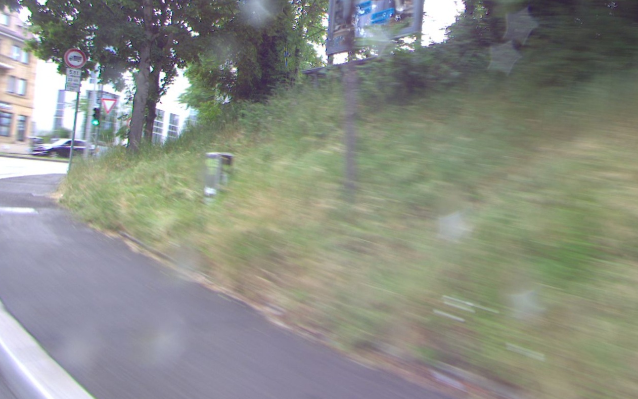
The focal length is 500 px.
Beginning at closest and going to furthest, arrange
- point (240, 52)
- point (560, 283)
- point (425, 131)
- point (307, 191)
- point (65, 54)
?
point (560, 283) < point (307, 191) < point (425, 131) < point (65, 54) < point (240, 52)

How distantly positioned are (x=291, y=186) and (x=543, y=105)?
3961 mm

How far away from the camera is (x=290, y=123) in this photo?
11089 millimetres

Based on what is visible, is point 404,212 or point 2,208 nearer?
point 404,212

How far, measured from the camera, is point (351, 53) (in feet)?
20.8

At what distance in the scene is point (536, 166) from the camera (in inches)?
221

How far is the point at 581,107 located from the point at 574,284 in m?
3.62

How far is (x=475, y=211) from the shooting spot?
527cm

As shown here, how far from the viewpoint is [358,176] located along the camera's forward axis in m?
6.46

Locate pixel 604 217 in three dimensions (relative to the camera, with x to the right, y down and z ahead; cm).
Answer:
(251, 15, 421)

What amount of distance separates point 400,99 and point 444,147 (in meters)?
3.24

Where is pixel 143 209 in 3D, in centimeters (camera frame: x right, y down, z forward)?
(-288, 14, 855)

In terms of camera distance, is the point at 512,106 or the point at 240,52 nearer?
the point at 512,106

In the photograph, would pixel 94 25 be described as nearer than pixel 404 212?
No

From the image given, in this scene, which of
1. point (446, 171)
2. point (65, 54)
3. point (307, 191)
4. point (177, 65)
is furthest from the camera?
point (177, 65)

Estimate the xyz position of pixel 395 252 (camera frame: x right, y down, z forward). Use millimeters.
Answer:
(775, 509, 4983)

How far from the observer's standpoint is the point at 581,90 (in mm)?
6743

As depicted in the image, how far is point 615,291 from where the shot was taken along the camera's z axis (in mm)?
3440

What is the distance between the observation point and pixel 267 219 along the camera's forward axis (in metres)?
6.00

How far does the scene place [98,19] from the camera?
1555 cm

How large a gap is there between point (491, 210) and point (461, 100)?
164 inches

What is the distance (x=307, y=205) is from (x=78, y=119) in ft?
220

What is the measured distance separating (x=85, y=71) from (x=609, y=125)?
16920 mm
